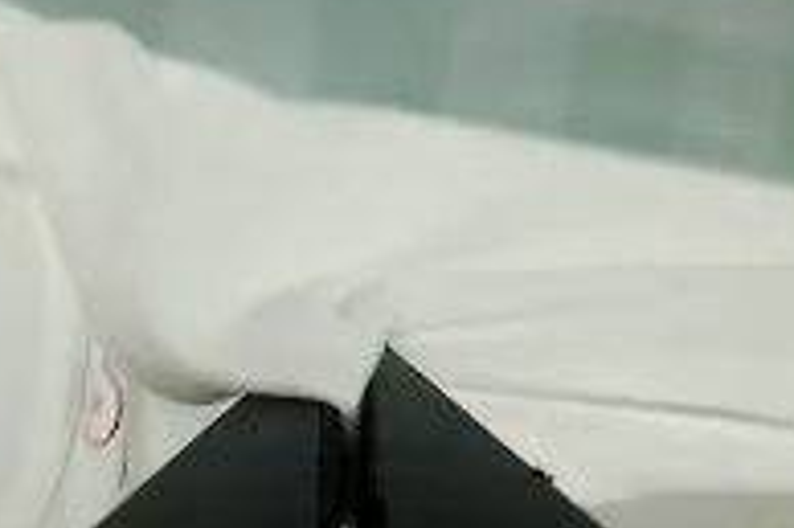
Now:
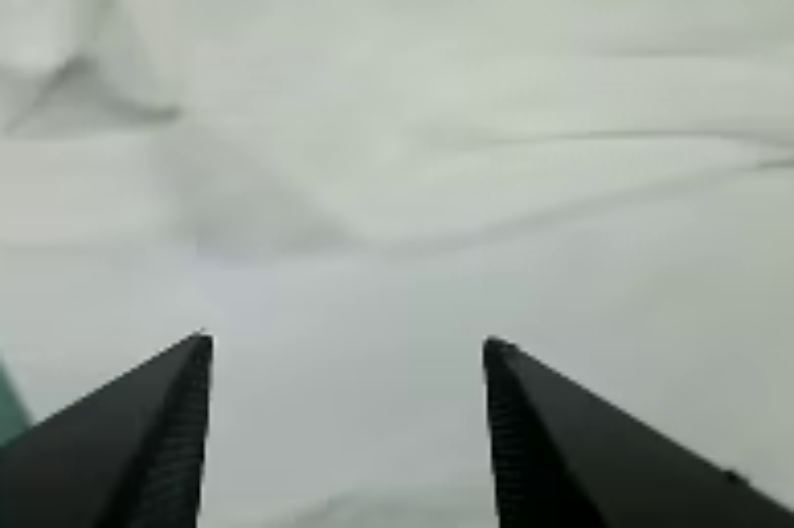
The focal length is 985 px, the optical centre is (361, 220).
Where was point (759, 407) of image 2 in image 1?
out of view
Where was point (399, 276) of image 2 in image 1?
out of view
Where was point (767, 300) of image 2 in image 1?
out of view
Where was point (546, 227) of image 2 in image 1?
out of view
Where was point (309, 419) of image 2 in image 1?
out of view
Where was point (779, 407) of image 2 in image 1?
out of view
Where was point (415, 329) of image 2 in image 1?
out of view
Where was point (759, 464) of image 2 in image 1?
out of view
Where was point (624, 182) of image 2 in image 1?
out of view
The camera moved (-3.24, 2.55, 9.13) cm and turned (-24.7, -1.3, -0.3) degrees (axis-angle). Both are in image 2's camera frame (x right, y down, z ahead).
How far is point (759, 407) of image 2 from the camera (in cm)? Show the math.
In image 1: out of view, so can't triangulate
Estimated depth ≈ 35.4 cm
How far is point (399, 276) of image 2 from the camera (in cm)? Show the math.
In image 1: out of view, so can't triangulate
Estimated depth ≈ 27.3 cm
